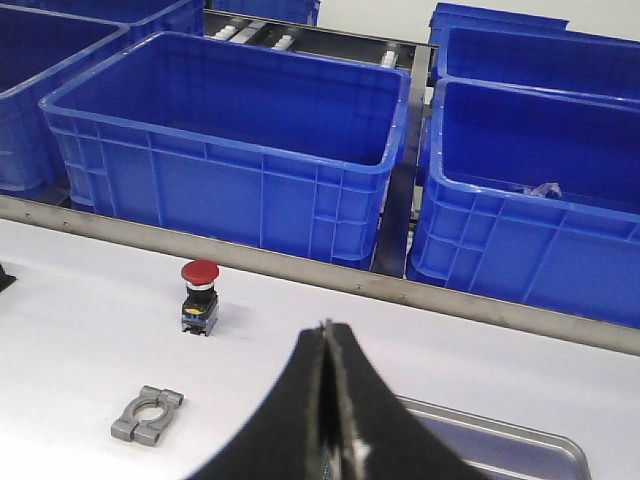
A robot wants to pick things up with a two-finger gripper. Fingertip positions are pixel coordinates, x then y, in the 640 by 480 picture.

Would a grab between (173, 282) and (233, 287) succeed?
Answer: Yes

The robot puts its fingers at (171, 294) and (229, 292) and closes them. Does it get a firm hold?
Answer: Yes

